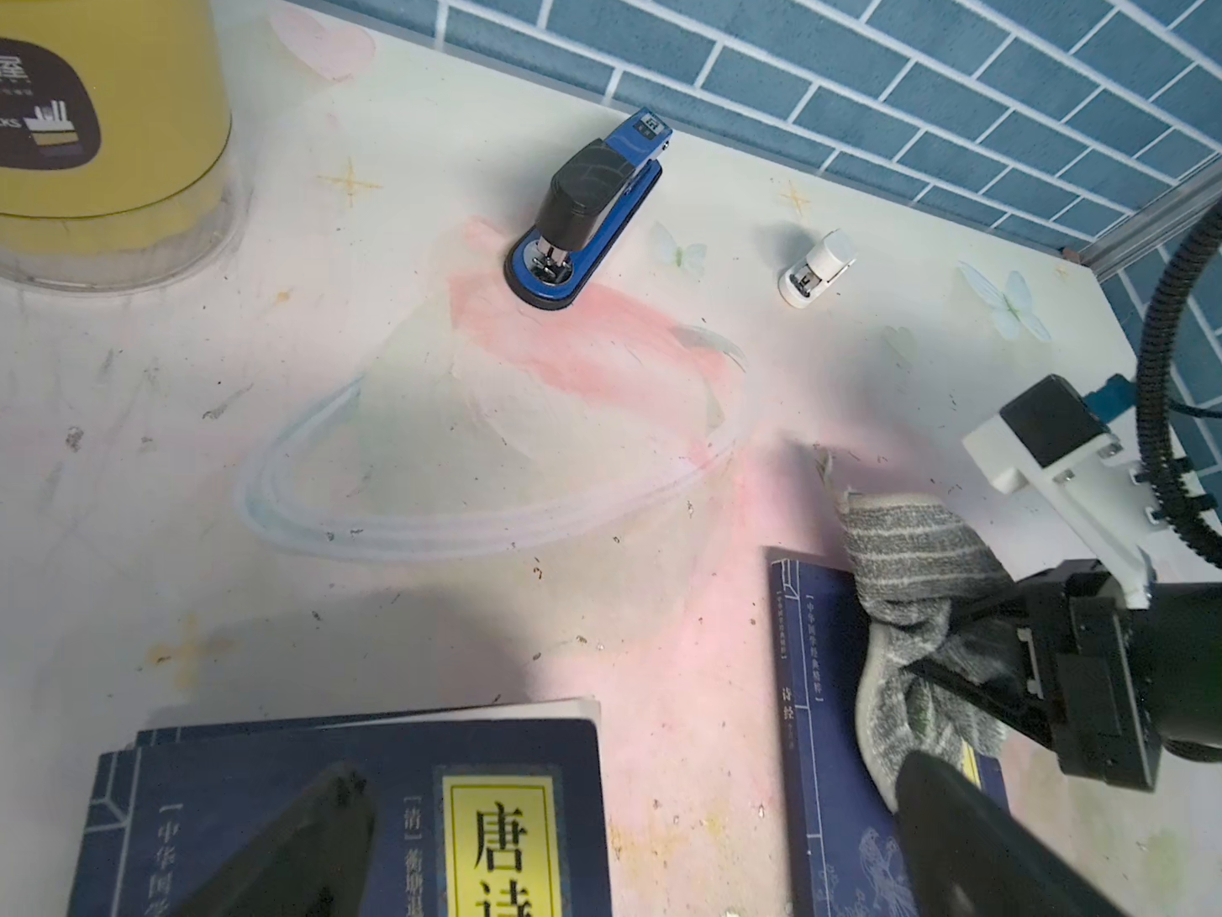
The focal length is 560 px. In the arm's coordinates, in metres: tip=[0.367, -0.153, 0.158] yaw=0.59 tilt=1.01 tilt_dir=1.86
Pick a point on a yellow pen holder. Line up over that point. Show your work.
Yellow pen holder: pixel (29, 84)
Spot straight below the gripper: (528, 764)
Offset right in the picture ≈ -0.151 m
Offset up in the picture ≈ 0.152 m
Picture right, in the arm's axes = (cos(yaw), sin(yaw)) = (cos(0.59), sin(0.59)) = (0.831, 0.556)
Picture up, in the arm's axes = (-sin(yaw), cos(yaw)) = (-0.556, 0.831)
Move = offset right × picture right + offset up × picture up = -0.151 × (0.831, 0.556) + 0.152 × (-0.556, 0.831) = (-0.210, 0.042) m
Target = tip + move = (0.367, -0.153) + (-0.210, 0.042) = (0.157, -0.111) m
Distance to move = √((-0.210)² + 0.042²) = 0.214 m
Lined up before the move (within 0.02 m)? 0.214 ≥ 0.02, so no
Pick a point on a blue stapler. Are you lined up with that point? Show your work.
Blue stapler: pixel (588, 214)
Spot straight below the gripper: (528, 764)
Offset right in the picture ≈ 0.016 m
Offset up in the picture ≈ 0.213 m
Picture right, in the arm's axes = (cos(yaw), sin(yaw)) = (cos(0.59), sin(0.59)) = (0.831, 0.556)
Picture up, in the arm's axes = (-sin(yaw), cos(yaw)) = (-0.556, 0.831)
Move = offset right × picture right + offset up × picture up = 0.016 × (0.831, 0.556) + 0.213 × (-0.556, 0.831) = (-0.105, 0.186) m
Target = tip + move = (0.367, -0.153) + (-0.105, 0.186) = (0.262, 0.033) m
Distance to move = √((-0.105)² + 0.186²) = 0.214 m
Lined up (within 0.02 m)? 0.214 ≥ 0.02, so no
